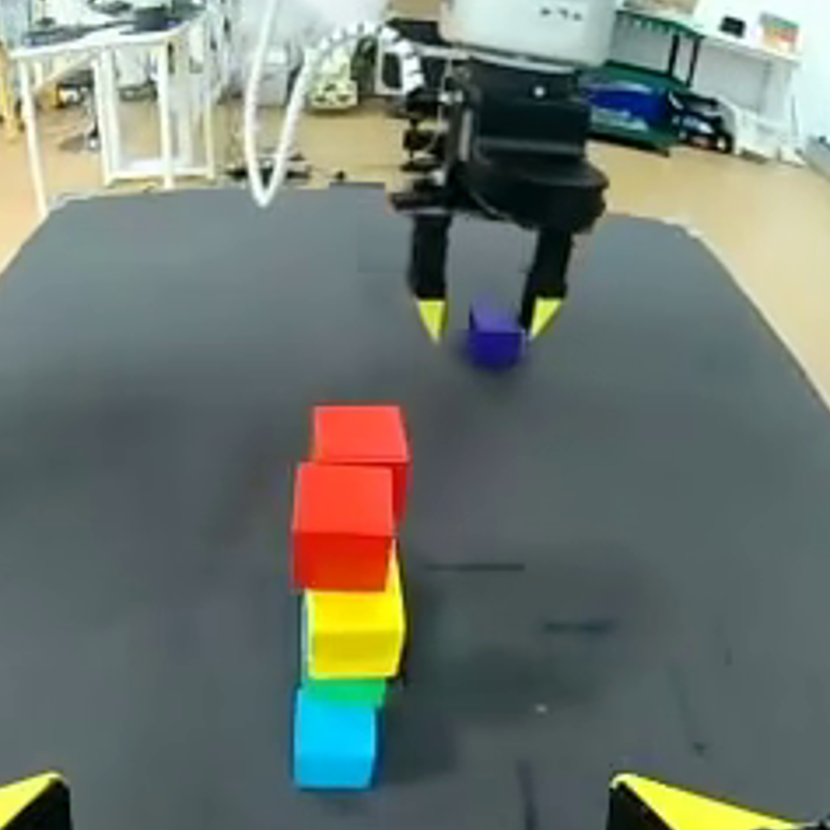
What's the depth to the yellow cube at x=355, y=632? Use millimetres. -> Around 235 mm.
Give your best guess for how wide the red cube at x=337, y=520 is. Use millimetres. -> Around 31 mm.
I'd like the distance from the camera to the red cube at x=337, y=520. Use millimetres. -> Around 225 mm.
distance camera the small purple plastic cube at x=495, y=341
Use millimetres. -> Around 478 mm.
